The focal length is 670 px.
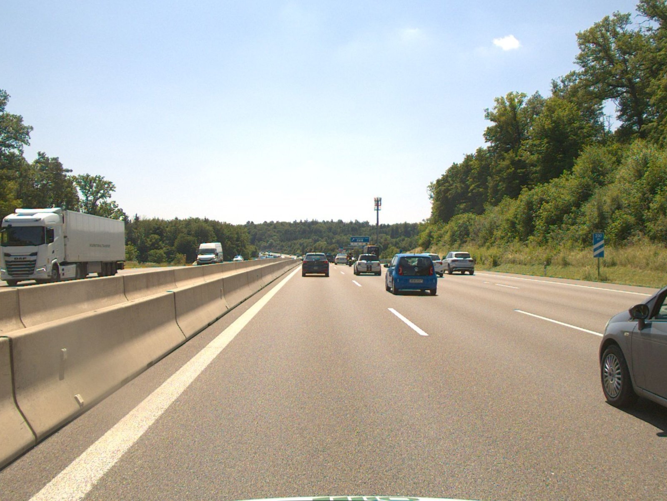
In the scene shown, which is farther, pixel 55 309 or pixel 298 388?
pixel 55 309

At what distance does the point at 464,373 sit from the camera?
861 centimetres

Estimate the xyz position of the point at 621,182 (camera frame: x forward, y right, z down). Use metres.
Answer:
(54.43, 23.28, -5.25)

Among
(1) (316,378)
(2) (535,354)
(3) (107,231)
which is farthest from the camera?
(3) (107,231)

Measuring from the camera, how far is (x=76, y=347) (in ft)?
21.4

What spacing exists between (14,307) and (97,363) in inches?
174

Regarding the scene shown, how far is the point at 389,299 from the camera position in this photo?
21597mm

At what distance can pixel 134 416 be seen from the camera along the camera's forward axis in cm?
631

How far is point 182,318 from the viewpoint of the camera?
1156 cm

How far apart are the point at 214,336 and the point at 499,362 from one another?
5192 millimetres

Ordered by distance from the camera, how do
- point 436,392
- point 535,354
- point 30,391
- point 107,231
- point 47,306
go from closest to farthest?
point 30,391 < point 436,392 < point 535,354 < point 47,306 < point 107,231

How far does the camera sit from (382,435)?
564 centimetres

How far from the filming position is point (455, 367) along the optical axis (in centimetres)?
908

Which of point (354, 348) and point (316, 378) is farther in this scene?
point (354, 348)

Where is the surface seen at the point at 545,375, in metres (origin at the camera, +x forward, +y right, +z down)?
(8.52, 2.68, 1.50)

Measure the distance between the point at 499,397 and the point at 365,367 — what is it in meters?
2.25

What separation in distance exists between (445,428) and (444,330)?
298 inches

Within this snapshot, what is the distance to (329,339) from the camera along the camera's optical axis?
11.9 m

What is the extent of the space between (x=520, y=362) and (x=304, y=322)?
608 cm

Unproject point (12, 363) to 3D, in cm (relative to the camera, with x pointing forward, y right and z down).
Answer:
(520, -248, 83)

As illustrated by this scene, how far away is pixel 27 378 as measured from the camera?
5448mm

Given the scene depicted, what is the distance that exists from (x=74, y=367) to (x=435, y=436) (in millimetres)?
3448

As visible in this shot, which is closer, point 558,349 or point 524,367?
point 524,367
